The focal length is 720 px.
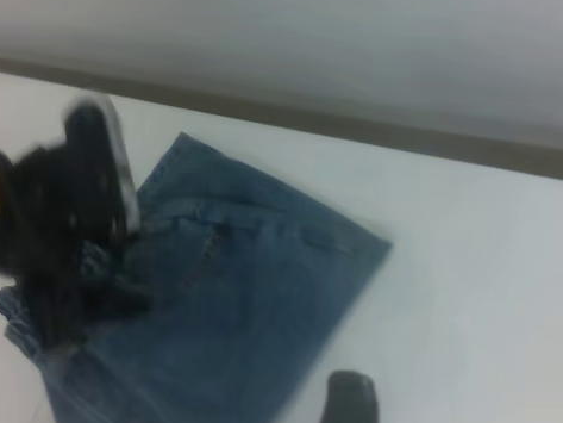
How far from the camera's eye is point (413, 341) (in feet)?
1.722

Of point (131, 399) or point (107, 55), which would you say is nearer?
point (131, 399)

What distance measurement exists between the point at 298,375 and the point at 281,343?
2.8cm

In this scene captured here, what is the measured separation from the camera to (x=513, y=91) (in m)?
0.584

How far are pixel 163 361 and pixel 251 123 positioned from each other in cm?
23.1

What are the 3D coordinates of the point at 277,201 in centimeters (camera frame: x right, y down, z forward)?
(-0.3, -0.8, 62.2)

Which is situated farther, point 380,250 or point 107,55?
point 107,55

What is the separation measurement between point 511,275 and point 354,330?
0.121 m

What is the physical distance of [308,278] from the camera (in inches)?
22.71

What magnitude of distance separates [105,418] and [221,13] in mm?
355

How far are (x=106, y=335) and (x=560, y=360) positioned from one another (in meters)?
0.364

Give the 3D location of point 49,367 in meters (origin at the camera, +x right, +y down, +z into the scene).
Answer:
(-0.203, 0.137, 0.637)

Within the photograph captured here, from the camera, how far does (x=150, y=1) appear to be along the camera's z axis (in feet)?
2.151

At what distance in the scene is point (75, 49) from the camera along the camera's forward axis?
2.629ft

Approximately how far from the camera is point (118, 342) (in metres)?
0.616

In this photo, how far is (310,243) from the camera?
59.0cm

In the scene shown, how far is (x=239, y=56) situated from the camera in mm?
691

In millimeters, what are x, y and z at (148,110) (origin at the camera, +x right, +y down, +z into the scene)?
(-134, -102, 736)

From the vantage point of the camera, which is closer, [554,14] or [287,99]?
[554,14]

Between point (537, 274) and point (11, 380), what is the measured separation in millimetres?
457

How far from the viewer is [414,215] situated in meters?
0.566
